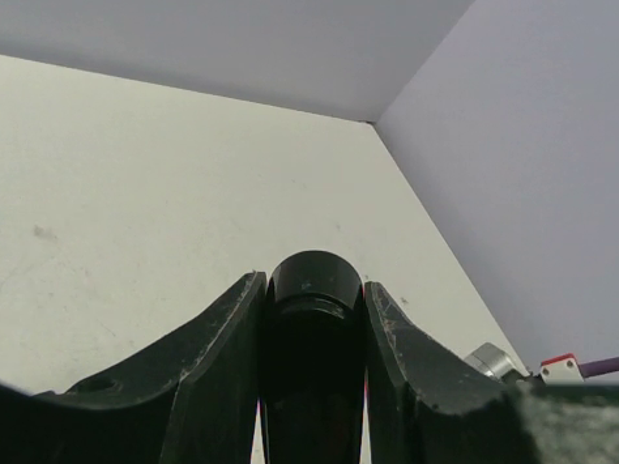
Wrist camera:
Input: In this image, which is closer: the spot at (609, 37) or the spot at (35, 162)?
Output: The spot at (35, 162)
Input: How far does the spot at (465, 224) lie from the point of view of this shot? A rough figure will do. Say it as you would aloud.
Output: Eighty-eight centimetres
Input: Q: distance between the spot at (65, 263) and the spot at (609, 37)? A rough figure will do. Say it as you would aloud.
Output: Seventy-five centimetres
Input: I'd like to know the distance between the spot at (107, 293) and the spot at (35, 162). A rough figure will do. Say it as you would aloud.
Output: Sixteen centimetres
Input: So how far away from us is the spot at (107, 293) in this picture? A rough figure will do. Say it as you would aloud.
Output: Forty-eight centimetres
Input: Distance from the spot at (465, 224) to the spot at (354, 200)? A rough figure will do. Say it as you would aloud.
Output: Twenty-two centimetres
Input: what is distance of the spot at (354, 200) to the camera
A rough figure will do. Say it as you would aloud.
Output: Eighty centimetres
